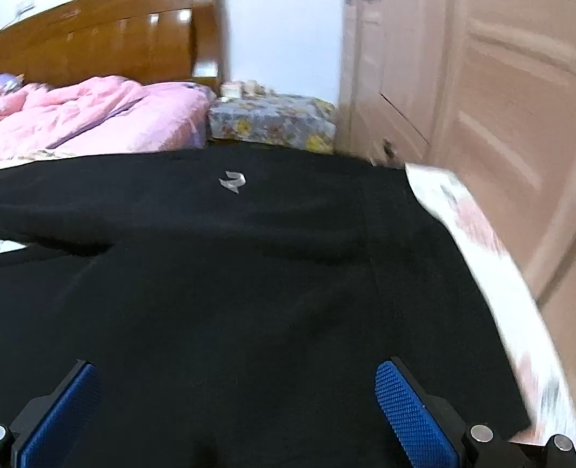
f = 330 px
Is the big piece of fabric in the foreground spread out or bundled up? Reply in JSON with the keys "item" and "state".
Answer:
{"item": "fabric", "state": "spread out"}
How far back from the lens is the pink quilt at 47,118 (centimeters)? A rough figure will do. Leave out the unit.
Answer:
92
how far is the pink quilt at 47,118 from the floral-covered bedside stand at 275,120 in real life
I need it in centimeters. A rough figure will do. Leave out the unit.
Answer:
92
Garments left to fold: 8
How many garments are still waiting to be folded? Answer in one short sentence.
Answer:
There are 8 garments left to fold.
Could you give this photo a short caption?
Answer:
Gripper above laid-out dark fabric in a bedroom
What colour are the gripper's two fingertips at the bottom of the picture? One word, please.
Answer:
Blue
